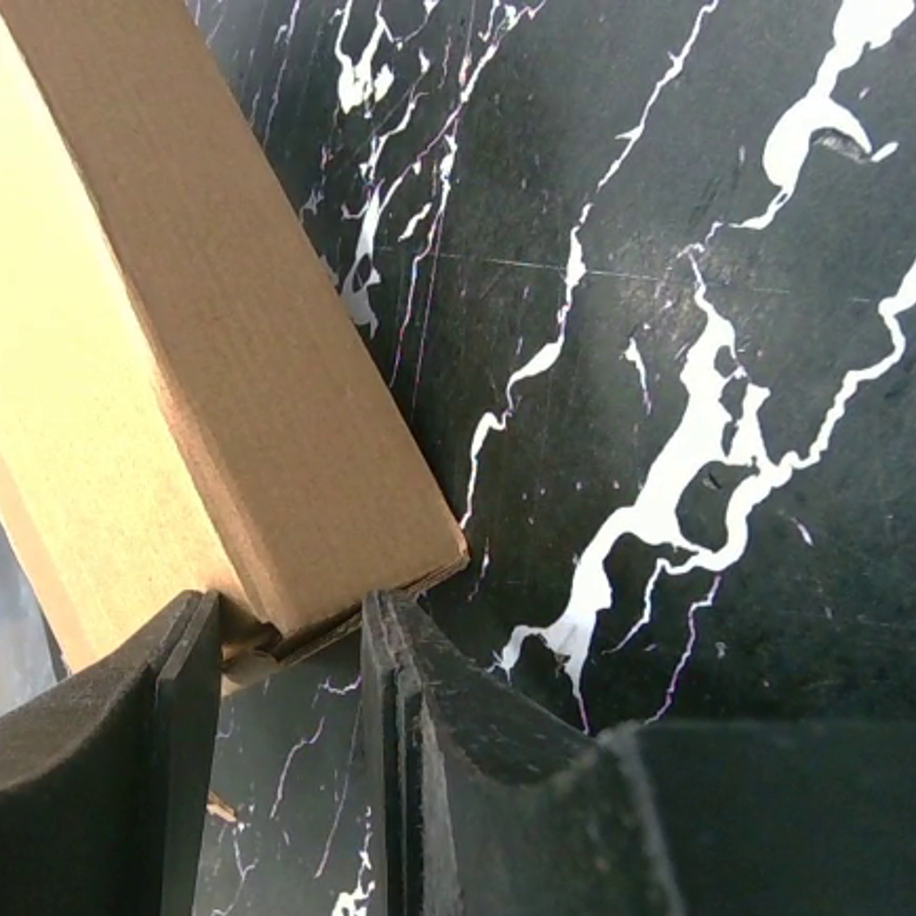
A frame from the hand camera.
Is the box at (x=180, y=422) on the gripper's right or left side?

Left

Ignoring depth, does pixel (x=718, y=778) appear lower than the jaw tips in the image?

Yes

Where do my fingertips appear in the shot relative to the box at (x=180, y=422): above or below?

Below

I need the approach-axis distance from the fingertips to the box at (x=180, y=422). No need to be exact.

Approximately 1 in

